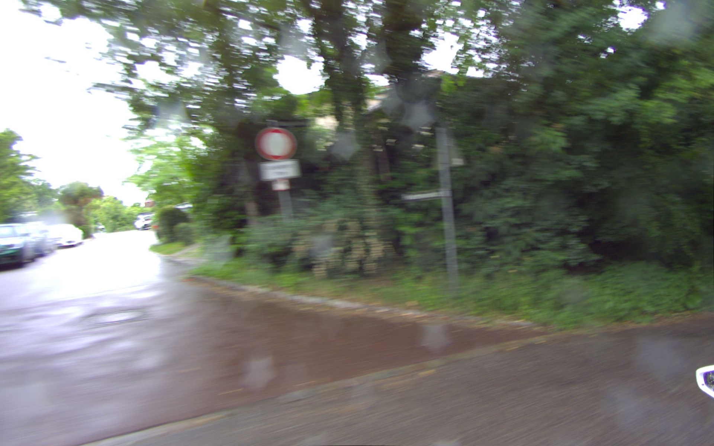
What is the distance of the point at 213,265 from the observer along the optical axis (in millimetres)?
7620

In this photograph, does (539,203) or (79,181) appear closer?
(539,203)

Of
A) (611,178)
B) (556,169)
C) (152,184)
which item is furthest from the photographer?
(152,184)

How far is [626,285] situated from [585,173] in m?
2.24

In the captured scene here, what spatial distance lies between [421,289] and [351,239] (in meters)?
1.51

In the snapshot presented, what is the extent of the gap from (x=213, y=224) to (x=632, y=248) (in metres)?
10.5

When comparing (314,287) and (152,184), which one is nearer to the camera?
(314,287)

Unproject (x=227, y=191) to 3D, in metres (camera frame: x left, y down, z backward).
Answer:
(3.30, -0.82, -9.16)

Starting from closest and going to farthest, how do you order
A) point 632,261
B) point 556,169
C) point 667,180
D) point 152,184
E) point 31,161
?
1. point 556,169
2. point 632,261
3. point 667,180
4. point 152,184
5. point 31,161

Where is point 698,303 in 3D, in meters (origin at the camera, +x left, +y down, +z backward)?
(-6.67, 1.46, -7.21)

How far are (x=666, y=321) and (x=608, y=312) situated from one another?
37.6 inches

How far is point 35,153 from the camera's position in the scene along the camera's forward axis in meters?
37.7

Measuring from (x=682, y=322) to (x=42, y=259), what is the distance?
2039 centimetres

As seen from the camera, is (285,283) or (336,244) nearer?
(336,244)

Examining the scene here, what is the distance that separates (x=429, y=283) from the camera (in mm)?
6530

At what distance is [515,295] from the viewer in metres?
5.94

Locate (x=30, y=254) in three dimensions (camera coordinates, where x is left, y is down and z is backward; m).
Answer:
(13.29, 1.10, -14.78)

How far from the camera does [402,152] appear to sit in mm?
7137

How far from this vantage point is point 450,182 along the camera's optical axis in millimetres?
6847

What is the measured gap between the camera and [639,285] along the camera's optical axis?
22.5 feet

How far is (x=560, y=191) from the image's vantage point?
7.06 metres

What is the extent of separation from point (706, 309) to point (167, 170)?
49.5 ft

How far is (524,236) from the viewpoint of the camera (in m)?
6.62
